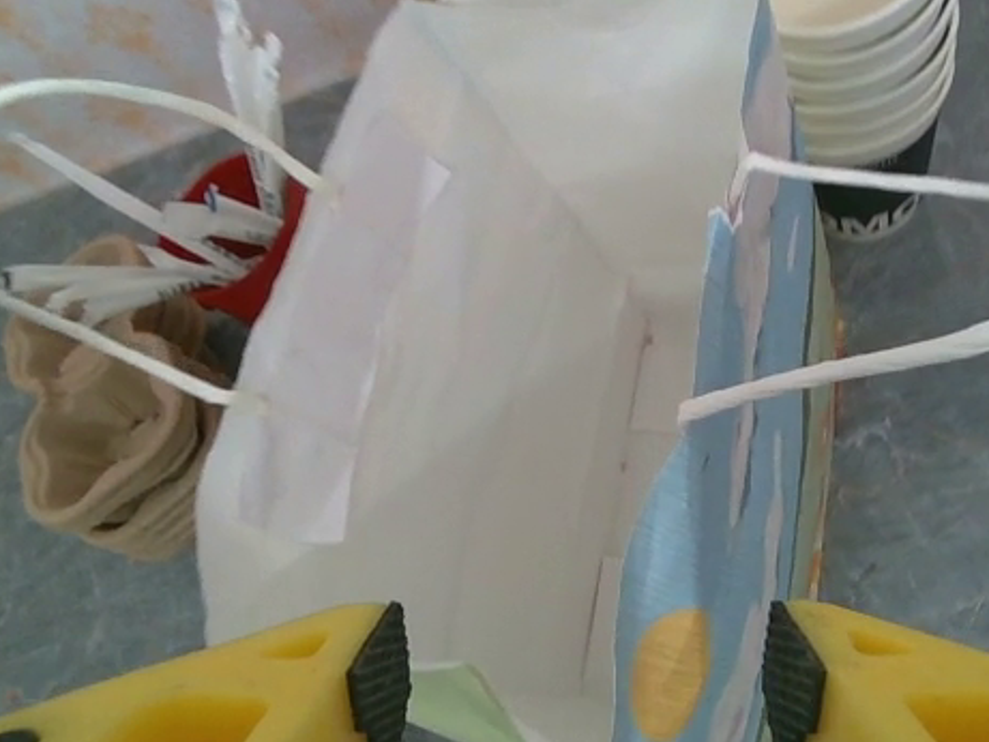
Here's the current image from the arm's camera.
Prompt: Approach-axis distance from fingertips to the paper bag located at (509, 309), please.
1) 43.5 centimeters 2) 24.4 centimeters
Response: 2)

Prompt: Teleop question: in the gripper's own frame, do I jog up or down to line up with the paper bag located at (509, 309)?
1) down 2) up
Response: 1)

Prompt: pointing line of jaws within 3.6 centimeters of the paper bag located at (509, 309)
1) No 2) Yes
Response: 1)

